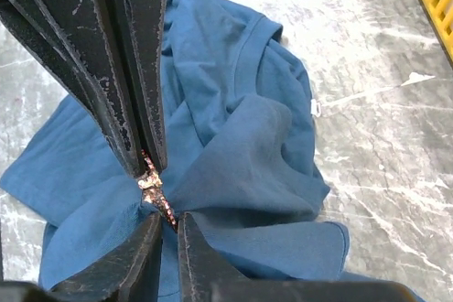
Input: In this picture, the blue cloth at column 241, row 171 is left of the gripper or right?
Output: right
